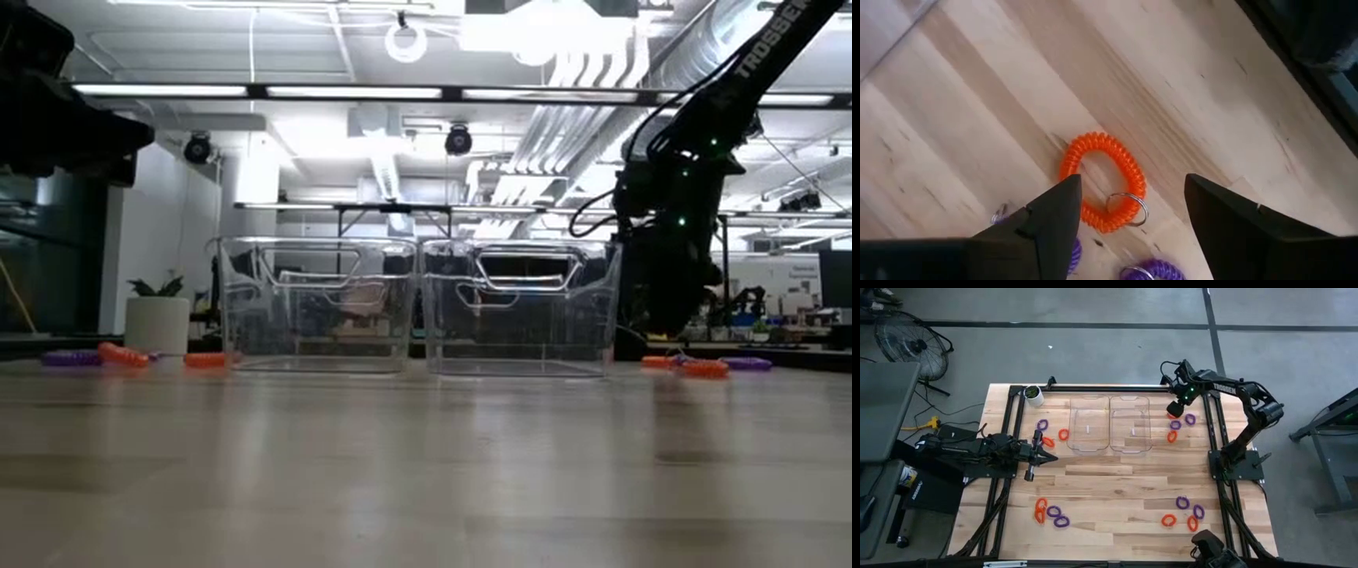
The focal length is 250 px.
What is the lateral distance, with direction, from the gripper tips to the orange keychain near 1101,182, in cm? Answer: 1.8 centimeters to the left
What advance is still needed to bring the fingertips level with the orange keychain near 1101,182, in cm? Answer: 4.0 centimeters
